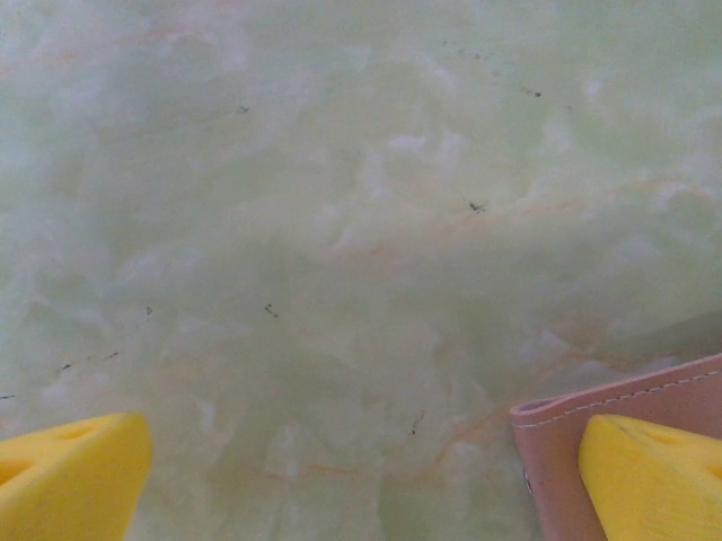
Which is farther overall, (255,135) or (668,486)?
(255,135)

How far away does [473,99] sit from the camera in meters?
0.104

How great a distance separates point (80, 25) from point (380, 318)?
10.2 centimetres

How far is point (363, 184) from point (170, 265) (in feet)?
0.162

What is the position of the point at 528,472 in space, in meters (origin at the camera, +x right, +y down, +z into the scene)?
(0.038, 0.046, 0.099)

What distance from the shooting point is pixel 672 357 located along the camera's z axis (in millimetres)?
100

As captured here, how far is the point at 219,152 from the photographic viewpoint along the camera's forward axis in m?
0.105

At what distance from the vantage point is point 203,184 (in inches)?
4.14

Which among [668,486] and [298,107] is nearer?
[668,486]

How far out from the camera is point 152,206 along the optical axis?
0.345 ft

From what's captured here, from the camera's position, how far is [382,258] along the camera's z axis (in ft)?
0.338

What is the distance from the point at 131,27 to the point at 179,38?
0.013 meters

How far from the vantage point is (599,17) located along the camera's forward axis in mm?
104

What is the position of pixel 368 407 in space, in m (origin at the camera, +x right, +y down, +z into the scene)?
(0.002, 0.032, 0.102)

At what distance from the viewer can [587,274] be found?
0.102 metres

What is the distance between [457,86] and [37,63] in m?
0.102

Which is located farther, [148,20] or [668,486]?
[148,20]

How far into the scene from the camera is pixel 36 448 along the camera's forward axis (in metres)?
0.074

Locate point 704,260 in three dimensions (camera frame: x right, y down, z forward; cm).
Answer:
(7.9, -0.2, 10.1)

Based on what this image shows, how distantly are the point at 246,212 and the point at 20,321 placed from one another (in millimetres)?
60

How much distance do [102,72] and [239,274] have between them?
0.060 meters
